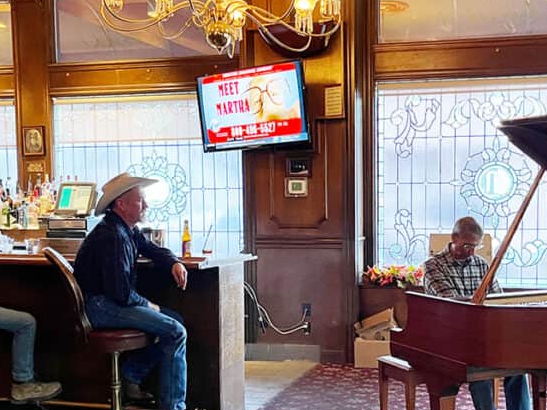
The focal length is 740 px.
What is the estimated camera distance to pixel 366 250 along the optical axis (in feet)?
20.4

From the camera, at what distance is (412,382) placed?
3.62m

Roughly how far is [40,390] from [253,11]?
105 inches

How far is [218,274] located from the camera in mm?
4110

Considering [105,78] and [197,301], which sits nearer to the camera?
[197,301]

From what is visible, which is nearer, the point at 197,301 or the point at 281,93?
the point at 197,301

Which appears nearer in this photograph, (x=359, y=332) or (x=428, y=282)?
(x=428, y=282)

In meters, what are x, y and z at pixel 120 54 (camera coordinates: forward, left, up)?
(6.84, 1.35, 1.34)

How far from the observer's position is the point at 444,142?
6026 mm

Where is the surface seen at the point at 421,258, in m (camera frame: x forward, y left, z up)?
(6.13, -1.24, -0.45)

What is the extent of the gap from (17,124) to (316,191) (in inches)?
114

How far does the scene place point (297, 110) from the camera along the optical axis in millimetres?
5794

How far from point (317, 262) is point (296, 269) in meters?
0.19

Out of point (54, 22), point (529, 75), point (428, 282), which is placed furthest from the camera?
point (54, 22)

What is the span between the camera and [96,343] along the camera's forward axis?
3.61 metres

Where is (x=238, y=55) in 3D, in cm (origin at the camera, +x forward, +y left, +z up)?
(639, 29, 126)

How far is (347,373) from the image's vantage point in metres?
5.58

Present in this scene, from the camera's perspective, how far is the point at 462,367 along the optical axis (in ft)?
9.64

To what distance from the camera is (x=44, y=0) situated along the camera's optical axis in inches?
272

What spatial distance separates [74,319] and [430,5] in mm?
3819

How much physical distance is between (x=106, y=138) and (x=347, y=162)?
7.60 ft

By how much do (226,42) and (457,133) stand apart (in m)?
2.53

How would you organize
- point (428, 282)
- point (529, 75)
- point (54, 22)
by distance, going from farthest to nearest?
1. point (54, 22)
2. point (529, 75)
3. point (428, 282)
